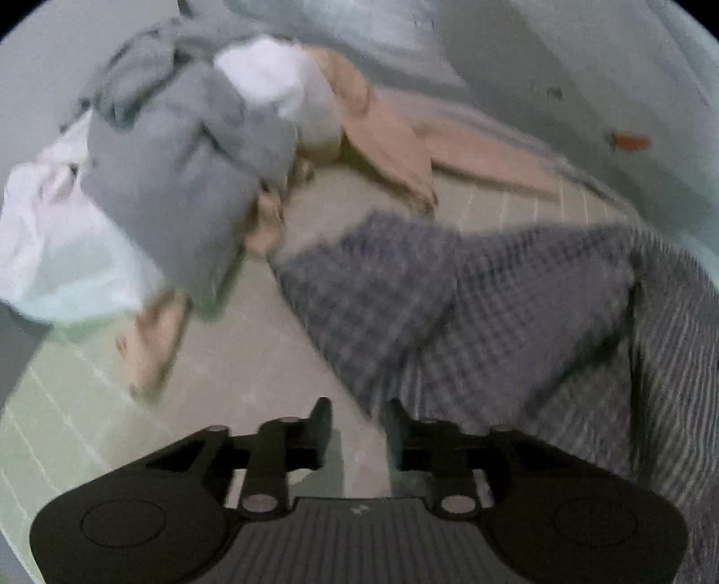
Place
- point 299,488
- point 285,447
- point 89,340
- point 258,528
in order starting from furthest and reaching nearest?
point 89,340, point 299,488, point 285,447, point 258,528

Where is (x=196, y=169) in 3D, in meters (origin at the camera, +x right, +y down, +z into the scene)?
(-0.110, -0.102, 0.188)

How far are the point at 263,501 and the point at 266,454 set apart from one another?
19mm

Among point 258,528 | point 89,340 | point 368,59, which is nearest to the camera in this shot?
point 258,528

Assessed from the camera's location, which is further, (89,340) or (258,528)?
(89,340)

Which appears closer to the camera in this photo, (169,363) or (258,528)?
(258,528)

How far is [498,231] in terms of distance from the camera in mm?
287

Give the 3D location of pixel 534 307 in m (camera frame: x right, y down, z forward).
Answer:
(0.134, -0.011, 0.232)

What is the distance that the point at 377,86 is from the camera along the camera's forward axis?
0.429 m

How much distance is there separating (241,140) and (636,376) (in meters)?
0.373

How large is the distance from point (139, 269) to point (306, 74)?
21.5 cm

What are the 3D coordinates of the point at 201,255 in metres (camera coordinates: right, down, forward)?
(-0.099, -0.041, 0.190)

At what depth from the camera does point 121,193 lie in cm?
15.3

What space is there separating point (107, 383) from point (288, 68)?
294 mm

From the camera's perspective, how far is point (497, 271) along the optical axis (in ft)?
0.825

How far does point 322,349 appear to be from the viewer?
206 mm

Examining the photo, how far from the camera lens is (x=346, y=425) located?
18.9 centimetres

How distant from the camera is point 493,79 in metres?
0.348

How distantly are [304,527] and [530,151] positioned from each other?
1.651 feet

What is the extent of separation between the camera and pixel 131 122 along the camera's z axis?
0.186m

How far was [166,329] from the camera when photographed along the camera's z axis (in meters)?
0.196

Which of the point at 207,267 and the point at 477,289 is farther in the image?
the point at 477,289

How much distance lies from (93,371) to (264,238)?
0.553 ft
